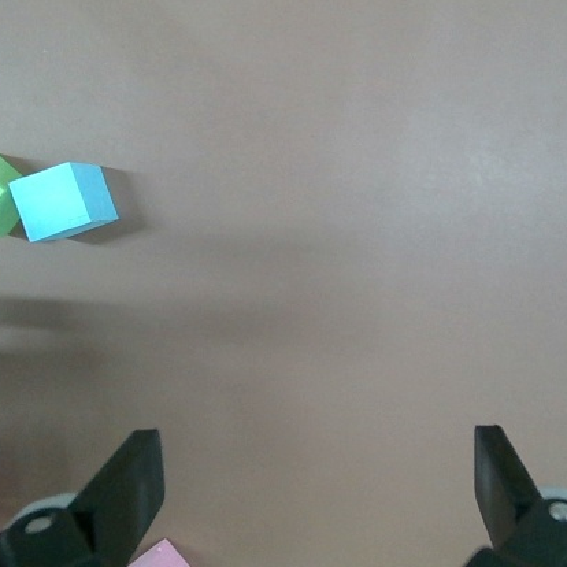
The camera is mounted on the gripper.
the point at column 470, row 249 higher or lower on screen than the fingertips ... Higher
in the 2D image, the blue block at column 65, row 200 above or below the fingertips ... Above
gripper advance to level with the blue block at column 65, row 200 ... 13 inches
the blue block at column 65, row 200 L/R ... Left
